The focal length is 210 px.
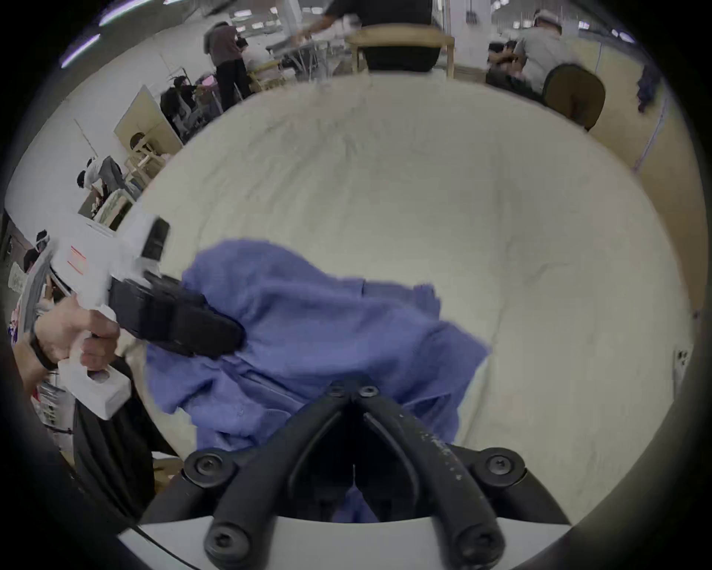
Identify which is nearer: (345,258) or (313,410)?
(313,410)

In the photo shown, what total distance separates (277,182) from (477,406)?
32.6cm

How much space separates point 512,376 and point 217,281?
0.825 ft

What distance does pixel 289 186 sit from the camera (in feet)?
0.80

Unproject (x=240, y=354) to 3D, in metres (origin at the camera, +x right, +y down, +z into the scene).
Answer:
(-0.092, 0.055, 0.146)

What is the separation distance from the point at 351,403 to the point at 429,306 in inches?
3.59

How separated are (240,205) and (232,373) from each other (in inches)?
8.57

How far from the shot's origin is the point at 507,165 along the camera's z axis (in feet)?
0.70

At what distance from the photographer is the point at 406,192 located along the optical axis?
208 millimetres

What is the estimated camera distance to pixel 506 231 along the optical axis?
173 mm

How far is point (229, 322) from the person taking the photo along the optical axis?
146 mm

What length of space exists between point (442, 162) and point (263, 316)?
26.6 centimetres

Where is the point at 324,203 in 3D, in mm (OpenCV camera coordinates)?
(-35, -89, 217)

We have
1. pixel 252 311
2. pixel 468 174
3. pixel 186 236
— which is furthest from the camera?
pixel 186 236

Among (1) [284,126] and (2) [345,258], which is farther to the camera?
(1) [284,126]

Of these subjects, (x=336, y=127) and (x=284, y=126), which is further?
(x=284, y=126)

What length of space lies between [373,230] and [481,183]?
0.15 metres

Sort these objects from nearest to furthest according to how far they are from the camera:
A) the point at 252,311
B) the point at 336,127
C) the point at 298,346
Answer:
the point at 298,346, the point at 252,311, the point at 336,127

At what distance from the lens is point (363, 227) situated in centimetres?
19.6

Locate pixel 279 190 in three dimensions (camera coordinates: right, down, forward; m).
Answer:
(-0.099, -0.122, 0.243)

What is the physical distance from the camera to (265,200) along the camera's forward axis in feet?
0.78

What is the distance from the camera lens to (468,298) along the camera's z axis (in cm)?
15.3

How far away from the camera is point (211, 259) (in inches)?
6.32
